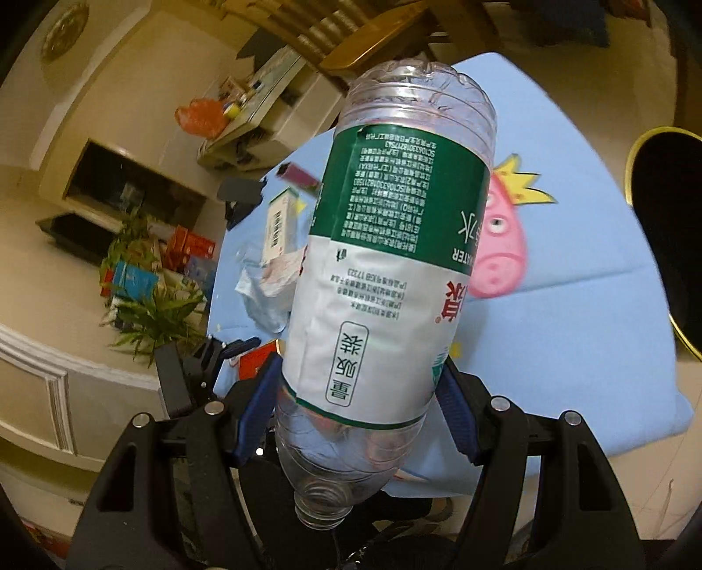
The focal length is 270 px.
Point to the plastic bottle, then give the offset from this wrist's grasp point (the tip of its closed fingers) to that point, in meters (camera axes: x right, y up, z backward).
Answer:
(387, 272), offset (0.009, 0.039, 0.050)

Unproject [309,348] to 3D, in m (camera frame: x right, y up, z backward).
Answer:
(-0.015, -0.022, -0.087)

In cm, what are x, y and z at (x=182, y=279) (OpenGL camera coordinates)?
(-94.6, 1.8, -127.6)

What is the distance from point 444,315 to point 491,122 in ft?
0.261

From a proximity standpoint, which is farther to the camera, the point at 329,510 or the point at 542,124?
the point at 542,124

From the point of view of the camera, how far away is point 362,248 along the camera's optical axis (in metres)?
0.080

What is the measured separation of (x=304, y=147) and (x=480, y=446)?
1.695ft

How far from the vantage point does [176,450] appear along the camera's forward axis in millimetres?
57

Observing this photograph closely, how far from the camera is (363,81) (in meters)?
0.086

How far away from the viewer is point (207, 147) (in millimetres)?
1859

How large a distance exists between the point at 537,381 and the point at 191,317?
1073 millimetres

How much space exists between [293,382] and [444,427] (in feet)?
0.434

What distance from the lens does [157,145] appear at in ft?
7.724

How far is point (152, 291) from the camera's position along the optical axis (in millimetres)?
799

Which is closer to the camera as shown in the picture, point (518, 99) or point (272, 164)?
point (518, 99)

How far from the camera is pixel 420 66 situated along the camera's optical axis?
0.252ft

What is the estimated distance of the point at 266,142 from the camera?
131.6 cm

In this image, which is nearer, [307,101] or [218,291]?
[218,291]
